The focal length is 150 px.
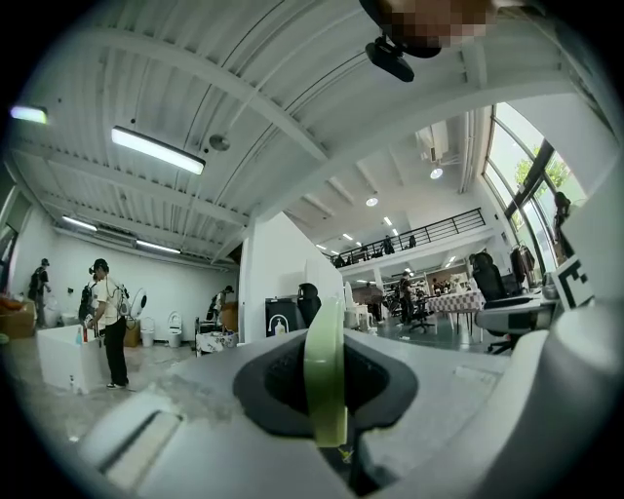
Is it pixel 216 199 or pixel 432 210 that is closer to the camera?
pixel 216 199

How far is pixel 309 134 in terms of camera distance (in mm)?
1281

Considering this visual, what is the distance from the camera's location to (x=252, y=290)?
1.950 meters

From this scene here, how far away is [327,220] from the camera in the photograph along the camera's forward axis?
28.590 feet

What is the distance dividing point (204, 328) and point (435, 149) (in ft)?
23.760

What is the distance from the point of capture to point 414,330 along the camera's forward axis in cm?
283.2

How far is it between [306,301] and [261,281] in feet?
3.061

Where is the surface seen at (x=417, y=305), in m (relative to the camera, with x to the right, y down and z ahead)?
(2.327, 1.208, 2.928)

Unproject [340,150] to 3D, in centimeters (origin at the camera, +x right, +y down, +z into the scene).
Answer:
(24.9, -110.5, 137.3)

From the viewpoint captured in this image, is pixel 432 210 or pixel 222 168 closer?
pixel 222 168

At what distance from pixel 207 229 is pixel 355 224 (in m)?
6.785

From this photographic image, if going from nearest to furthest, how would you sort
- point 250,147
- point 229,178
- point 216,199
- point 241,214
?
point 250,147, point 229,178, point 216,199, point 241,214

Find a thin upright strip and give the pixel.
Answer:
(325, 375)

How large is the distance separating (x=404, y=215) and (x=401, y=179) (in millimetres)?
1781

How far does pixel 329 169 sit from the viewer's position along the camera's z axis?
5.019 feet

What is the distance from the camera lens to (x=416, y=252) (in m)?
5.638

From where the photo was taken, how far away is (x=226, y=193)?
2014 mm

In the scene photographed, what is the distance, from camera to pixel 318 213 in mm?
8146
